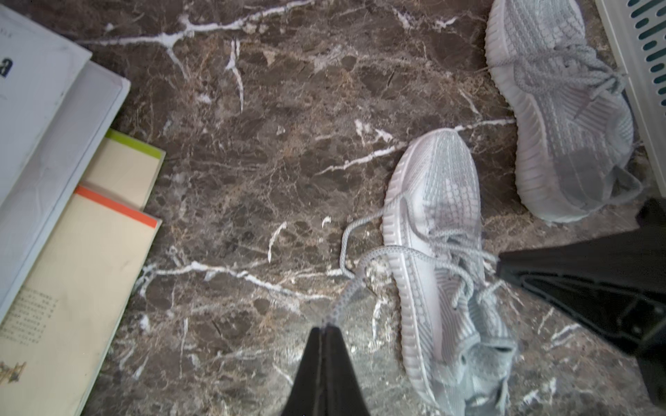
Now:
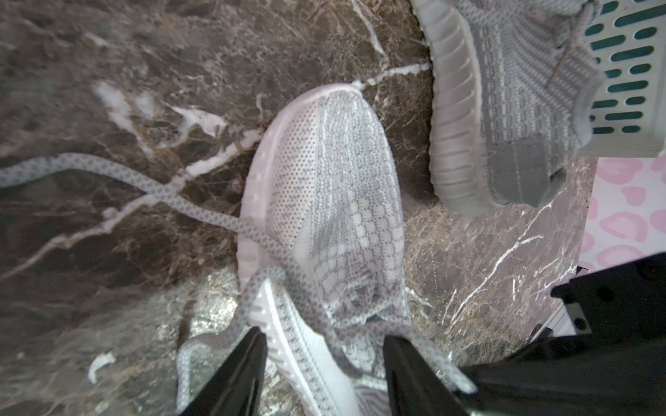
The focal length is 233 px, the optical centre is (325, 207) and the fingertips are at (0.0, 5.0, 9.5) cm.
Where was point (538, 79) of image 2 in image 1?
[581, 118]
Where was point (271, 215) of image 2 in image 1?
[405, 179]
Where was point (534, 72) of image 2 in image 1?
[577, 114]
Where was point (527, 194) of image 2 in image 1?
[588, 189]
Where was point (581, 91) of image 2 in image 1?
[608, 120]
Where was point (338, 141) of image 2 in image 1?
[443, 153]
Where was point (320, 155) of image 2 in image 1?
[433, 155]
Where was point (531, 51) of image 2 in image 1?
[575, 104]
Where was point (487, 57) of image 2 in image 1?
[545, 109]
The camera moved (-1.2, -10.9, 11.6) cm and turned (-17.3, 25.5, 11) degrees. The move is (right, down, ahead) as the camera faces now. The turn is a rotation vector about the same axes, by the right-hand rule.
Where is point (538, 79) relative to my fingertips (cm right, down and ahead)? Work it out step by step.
In image 1: (581, 118)
Lens distortion: small
Without the rotation = (581, 118) rotated by (17.3, -25.5, -11) degrees = (421, 32)
Parallax in x = 421 - 538 = -117 px
Pixels from centre = 421 - 325 = 96 px
Depth = (focal length * move right - pixels from centre * move ahead) / parallax = (233 * (-1.2) - 96 * 11.6) / (-117) = (-279.6 - 1113.6) / (-117) = -1393.2 / (-117) = 11.9 cm
Right of the camera: about 11.0 cm
Down from the camera: about -6.1 cm
From the fingertips = (right, down, depth) - fingertips = (11.0, -6.1, 11.9) - (0.0, 5.0, 9.5) = (11.0, -11.1, 2.4) cm
Would closing now pinch that exact spot? no
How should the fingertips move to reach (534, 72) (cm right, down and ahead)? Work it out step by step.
In image 1: (577, 114)
Lens distortion: small
Without the rotation = (577, 114) rotated by (17.3, -25.5, -11) degrees = (418, 28)
Parallax in x = 418 - 534 = -116 px
Pixels from centre = 418 - 325 = 93 px
Depth = (focal length * move right - pixels from centre * move ahead) / parallax = (233 * (-1.2) - 93 * 11.6) / (-116) = (-279.6 - 1078.8) / (-116) = -1358.4 / (-116) = 11.7 cm
Right of the camera: about 10.6 cm
Down from the camera: about -6.4 cm
From the fingertips = (right, down, depth) - fingertips = (10.6, -6.4, 11.7) - (0.0, 5.0, 9.5) = (10.6, -11.4, 2.2) cm
Would closing now pinch that exact spot? no
